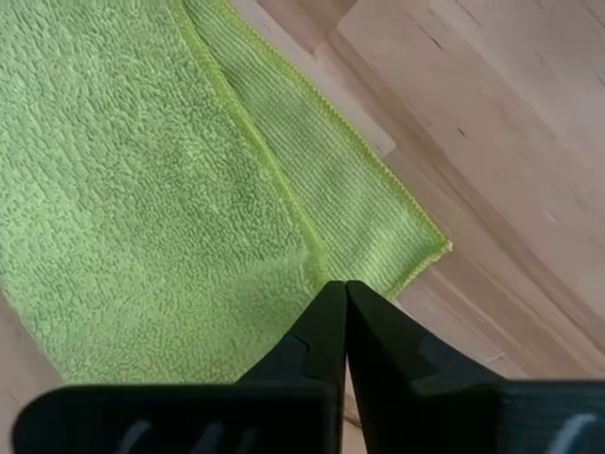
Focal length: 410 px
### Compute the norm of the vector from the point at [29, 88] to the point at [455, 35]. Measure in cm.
roughly 17.4 cm

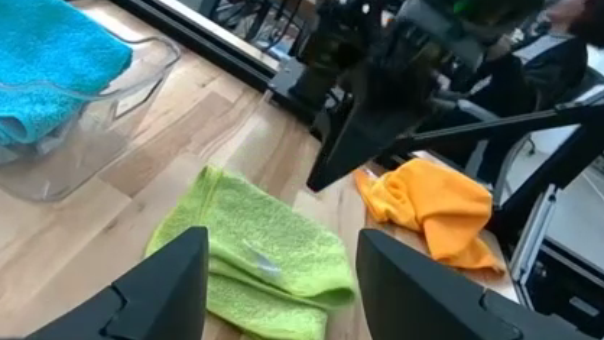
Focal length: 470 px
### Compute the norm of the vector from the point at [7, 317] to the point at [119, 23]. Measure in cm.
roughly 52.0 cm

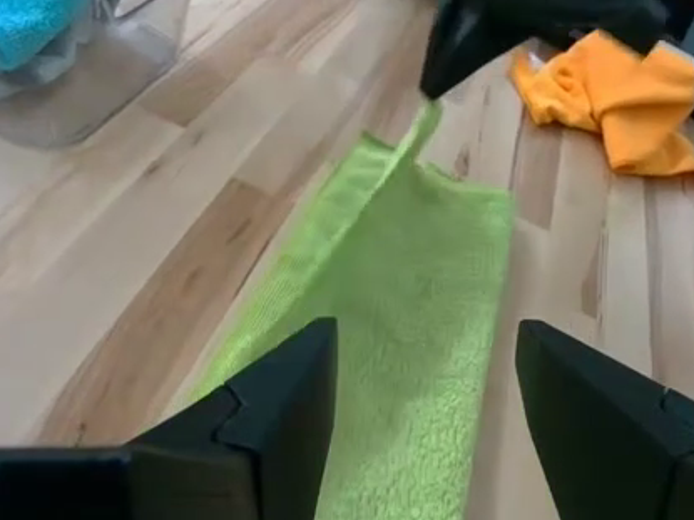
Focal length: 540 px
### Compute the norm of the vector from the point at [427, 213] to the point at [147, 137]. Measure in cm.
roughly 19.2 cm

